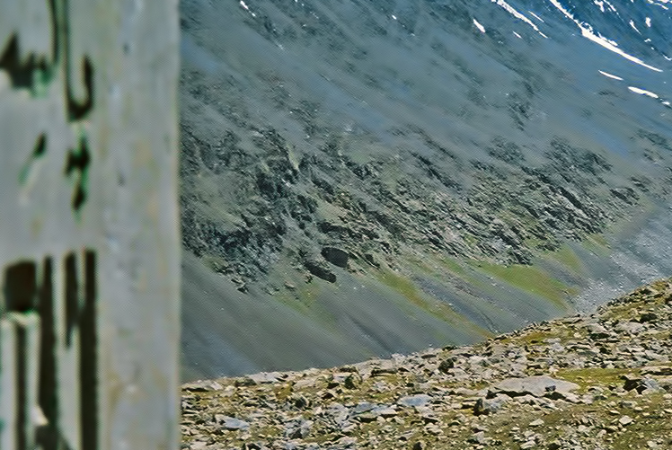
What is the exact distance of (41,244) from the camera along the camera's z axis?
5.47 feet

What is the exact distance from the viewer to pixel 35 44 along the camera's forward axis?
64.8 inches

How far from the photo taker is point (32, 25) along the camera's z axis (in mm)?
1642

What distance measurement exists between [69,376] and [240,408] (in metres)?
15.0

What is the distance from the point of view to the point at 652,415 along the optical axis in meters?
13.1

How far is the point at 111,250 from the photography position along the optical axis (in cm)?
177

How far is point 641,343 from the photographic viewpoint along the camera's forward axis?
1855cm

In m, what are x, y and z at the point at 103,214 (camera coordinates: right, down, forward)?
(-0.31, -0.01, 1.75)

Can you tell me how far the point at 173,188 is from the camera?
6.35 ft

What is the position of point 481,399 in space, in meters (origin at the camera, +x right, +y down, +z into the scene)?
(1.66, 1.98, 14.41)

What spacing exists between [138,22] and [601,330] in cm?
1848

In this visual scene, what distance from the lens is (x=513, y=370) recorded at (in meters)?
17.3

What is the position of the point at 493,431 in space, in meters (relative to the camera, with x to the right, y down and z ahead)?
(1.64, 2.15, 13.19)

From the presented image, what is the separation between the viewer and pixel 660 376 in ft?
49.9
